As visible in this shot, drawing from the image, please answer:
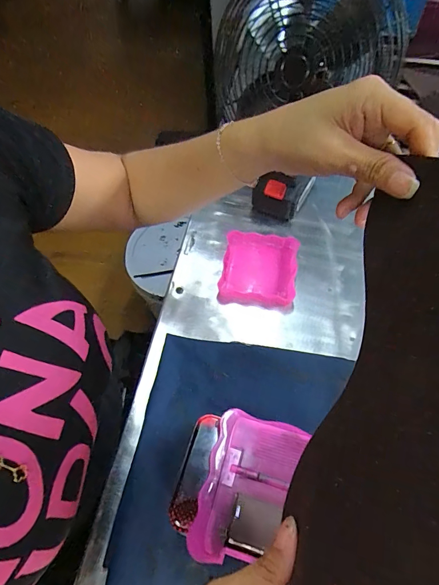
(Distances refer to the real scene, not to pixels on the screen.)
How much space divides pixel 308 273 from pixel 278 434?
0.923ft

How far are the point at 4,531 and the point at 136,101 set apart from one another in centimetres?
52.3

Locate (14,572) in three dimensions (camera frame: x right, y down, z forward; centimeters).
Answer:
(-12.1, 16.5, 20.9)

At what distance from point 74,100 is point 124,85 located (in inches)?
3.93

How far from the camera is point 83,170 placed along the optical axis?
35.3 cm

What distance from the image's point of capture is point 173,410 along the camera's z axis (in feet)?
1.36

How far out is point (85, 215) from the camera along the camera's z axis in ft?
1.24

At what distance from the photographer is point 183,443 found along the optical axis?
40.5 cm

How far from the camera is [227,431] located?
291 millimetres

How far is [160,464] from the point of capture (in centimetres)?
39.5

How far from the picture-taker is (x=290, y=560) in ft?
0.63

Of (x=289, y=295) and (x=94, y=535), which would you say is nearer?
(x=94, y=535)

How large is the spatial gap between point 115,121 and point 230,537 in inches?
22.71

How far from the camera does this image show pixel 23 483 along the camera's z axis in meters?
0.21

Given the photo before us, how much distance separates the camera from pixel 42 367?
0.777 feet

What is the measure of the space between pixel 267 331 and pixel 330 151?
29.7 cm

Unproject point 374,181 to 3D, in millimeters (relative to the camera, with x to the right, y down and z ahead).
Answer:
(97, -70, 222)

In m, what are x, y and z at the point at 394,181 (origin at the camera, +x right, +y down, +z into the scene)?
(0.106, -0.067, 0.214)

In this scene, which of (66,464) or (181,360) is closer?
(66,464)

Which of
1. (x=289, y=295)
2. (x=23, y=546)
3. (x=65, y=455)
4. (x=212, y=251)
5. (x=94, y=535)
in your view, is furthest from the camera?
(x=212, y=251)

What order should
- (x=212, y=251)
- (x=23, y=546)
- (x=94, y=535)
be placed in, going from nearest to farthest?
(x=23, y=546) < (x=94, y=535) < (x=212, y=251)

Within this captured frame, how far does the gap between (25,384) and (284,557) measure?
185mm

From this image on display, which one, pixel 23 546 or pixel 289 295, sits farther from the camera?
pixel 289 295
